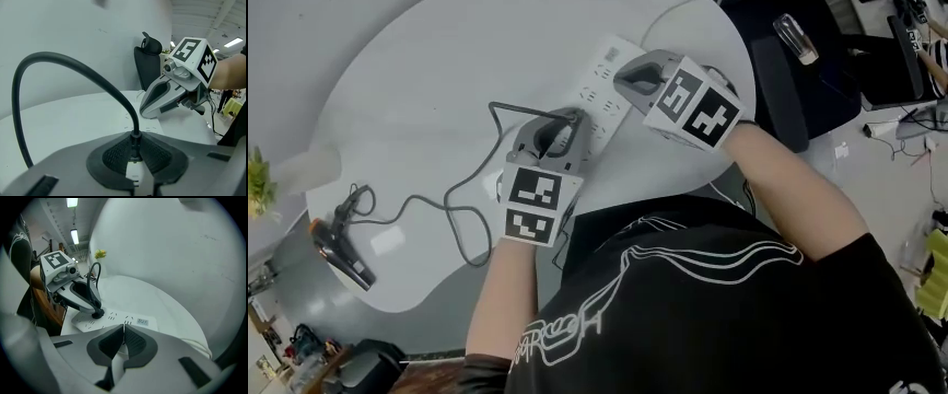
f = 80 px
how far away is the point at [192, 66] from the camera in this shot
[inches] The depth is 3.2 in.
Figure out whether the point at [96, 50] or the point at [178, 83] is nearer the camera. The point at [178, 83] is closer.
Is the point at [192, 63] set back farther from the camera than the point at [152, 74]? nope
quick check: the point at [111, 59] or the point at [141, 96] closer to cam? The point at [141, 96] sits closer.
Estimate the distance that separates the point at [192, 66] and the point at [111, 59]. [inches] They're about 19.8 in apart.
